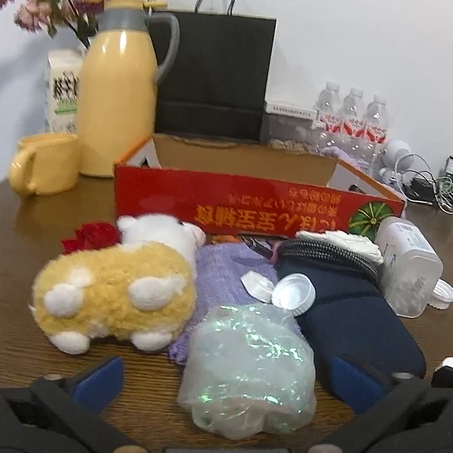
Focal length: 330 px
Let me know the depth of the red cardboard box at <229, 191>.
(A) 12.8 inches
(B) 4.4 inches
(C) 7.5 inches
A
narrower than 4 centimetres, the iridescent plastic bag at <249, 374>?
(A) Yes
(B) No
B
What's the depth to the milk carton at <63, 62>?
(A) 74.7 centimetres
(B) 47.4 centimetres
B
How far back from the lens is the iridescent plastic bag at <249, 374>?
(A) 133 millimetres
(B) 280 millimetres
A
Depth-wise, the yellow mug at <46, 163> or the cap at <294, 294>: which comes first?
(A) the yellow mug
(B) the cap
B
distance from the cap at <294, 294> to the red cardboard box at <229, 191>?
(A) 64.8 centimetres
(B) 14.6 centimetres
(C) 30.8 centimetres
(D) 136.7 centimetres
B
